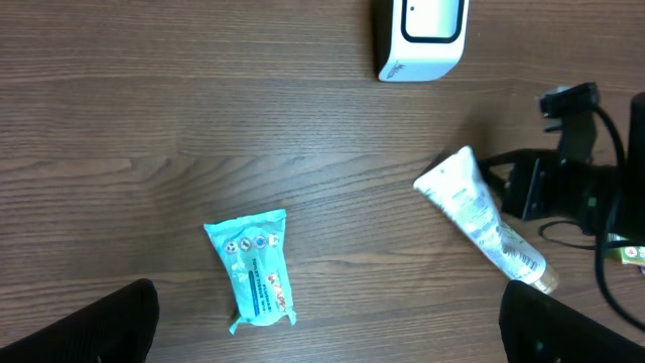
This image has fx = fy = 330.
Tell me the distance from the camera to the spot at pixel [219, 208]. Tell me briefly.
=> Estimated at 36.5 centimetres.
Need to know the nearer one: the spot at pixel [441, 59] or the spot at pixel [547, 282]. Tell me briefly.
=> The spot at pixel [441, 59] sits closer.
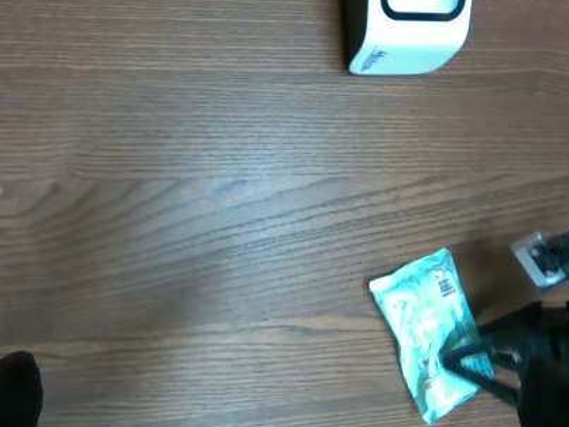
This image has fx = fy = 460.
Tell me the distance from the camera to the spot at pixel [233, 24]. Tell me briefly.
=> Estimated at 39.0 centimetres.
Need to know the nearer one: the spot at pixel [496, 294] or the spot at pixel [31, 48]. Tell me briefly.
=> The spot at pixel [31, 48] sits closer.
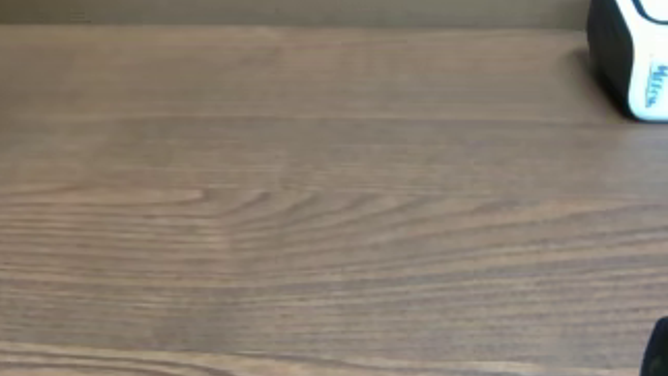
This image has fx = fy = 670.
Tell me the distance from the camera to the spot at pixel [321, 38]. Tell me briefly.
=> Estimated at 59.6 centimetres.
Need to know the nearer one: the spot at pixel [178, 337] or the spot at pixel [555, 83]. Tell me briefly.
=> The spot at pixel [178, 337] sits closer.
